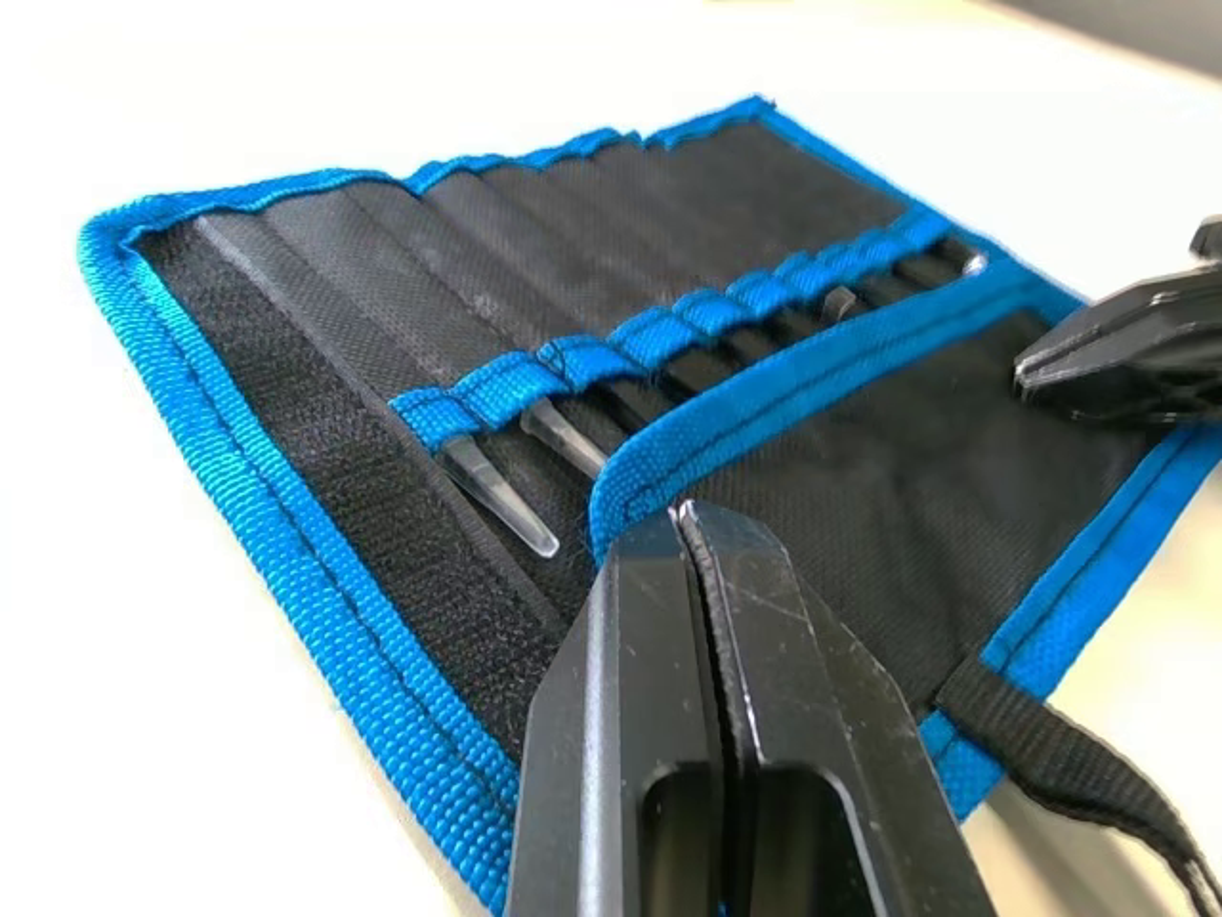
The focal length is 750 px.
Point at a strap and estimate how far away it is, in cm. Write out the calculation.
Pixel: (1054, 759)
Edges: (1071, 816), (1114, 753)
Apparent size = √((1114 − 1071)² + (816 − 753)²) = 76 px
Actual size ≈ 1.1 cm
Distance = focal length × actual size ÷ apparent size = 750 × 1.1 ÷ 76 = 10.9 cm
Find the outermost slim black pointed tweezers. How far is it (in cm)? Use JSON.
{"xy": [728, 763], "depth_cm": 5.8}
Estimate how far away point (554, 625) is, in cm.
9.8
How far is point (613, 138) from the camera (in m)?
0.21
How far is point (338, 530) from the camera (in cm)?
10.1
